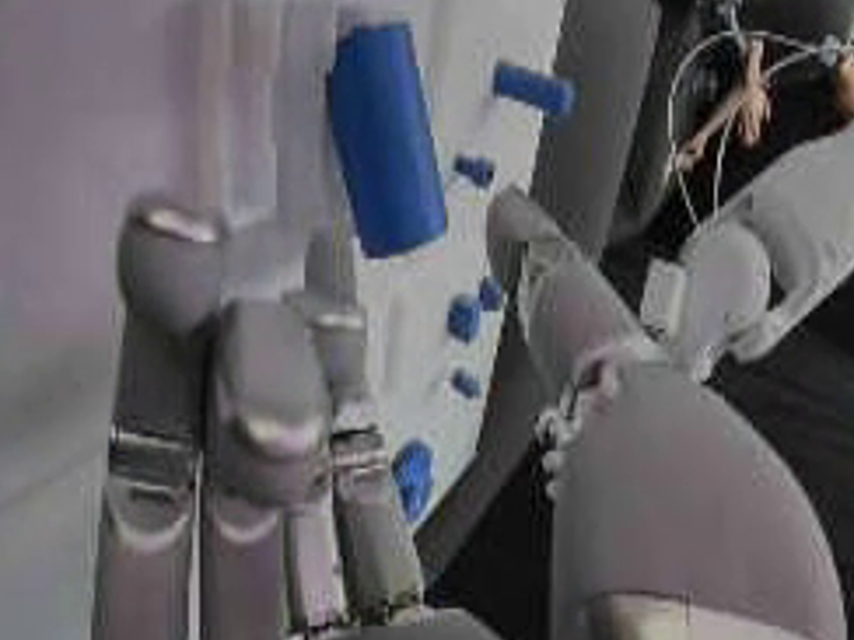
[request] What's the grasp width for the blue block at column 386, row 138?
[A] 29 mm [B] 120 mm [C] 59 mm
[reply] A
